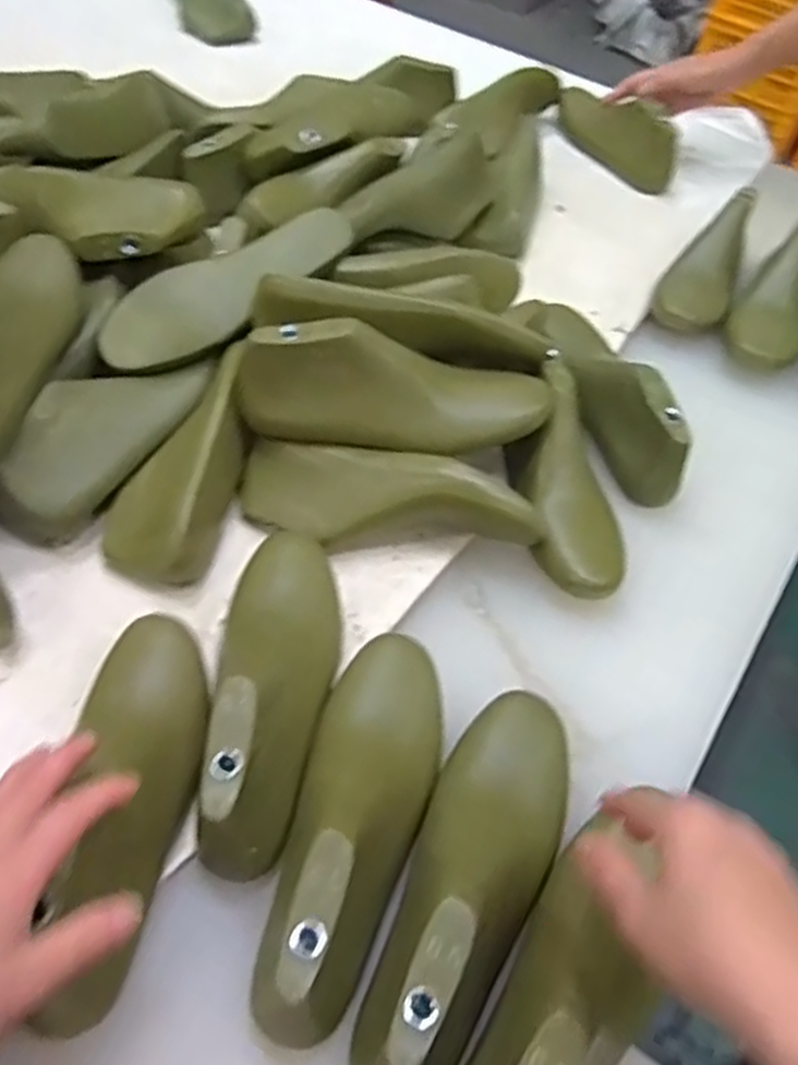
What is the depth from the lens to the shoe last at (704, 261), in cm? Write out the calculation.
Edge pixels: (756, 188), (668, 328)
Real span across the view ≈ 17.9 cm
Span in the image = √((756 - 668)² + (328 - 188)²) = 165 px
Focal length ≈ 830 px
Distance from the camera = focal length · real span / span in the image = 830 · 17.9 / 165 = 90.0 cm
